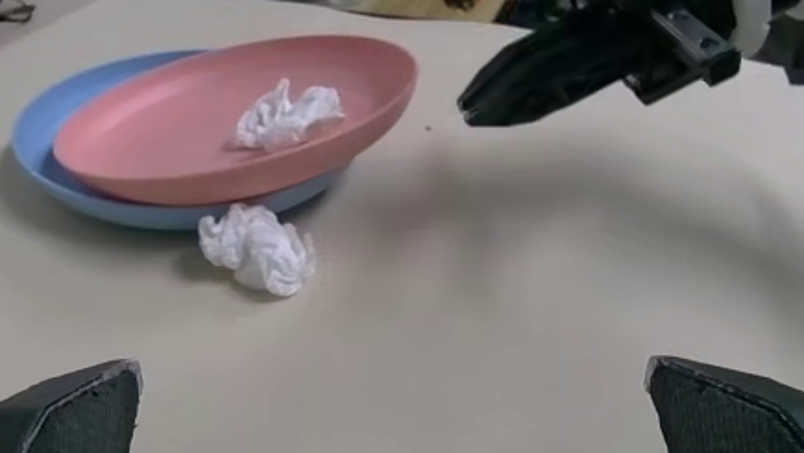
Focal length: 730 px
Input: How wide must the gripper open to fit around the small white tissue scrap @ (267, 254)?
(a) 5.2 centimeters (b) 3.3 centimeters
Output: b
Input: Say the depth of the small white tissue scrap @ (267, 254).
(a) 31.3 centimeters (b) 56.6 centimeters
Output: a
Input: How much length does the small white tissue scrap @ (267, 254) have?
(a) 9.8 centimeters (b) 1.7 centimeters (c) 3.0 centimeters (d) 5.4 centimeters
Output: d
